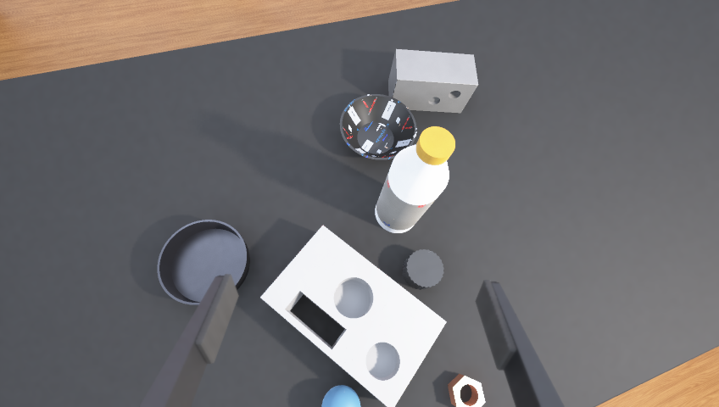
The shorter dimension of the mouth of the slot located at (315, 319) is 2.4 cm.
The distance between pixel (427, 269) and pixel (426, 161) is 15.9 cm.
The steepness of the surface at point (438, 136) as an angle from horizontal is 0°.
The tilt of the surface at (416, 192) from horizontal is 66°.
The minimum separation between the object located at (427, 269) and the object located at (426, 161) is 3.1 cm.
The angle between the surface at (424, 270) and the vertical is 90°.
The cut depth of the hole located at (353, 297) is 2.7 cm.
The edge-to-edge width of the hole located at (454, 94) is 1.7 cm.
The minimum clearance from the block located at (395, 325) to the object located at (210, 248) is 3.3 cm.
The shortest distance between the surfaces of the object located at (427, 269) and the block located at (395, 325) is 1.6 cm.
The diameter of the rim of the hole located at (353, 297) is 4.3 cm.
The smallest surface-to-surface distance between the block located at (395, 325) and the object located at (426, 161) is 5.6 cm.
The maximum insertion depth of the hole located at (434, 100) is 0.5 cm.
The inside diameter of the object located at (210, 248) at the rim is 9.0 cm.
